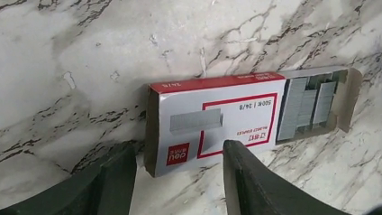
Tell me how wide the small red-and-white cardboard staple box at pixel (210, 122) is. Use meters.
0.038 m

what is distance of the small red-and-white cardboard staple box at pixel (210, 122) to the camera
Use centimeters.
15.2 cm

